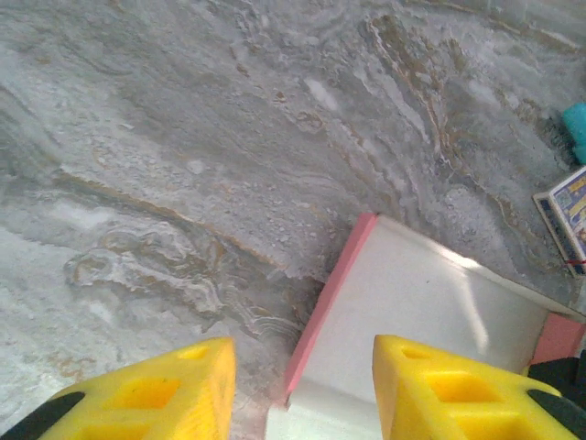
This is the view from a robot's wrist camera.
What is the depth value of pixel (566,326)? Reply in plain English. Approximately 30.2 cm.
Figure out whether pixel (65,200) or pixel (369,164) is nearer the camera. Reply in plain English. Pixel (65,200) is closest.
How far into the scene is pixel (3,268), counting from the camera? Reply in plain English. Somewhere near 22.4 cm.
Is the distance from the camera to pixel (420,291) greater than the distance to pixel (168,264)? yes
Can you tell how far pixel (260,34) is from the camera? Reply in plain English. Close to 27.7 cm.
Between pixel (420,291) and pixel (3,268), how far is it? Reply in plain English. They're about 29.3 cm apart.
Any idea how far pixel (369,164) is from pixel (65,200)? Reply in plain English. ~22.1 cm
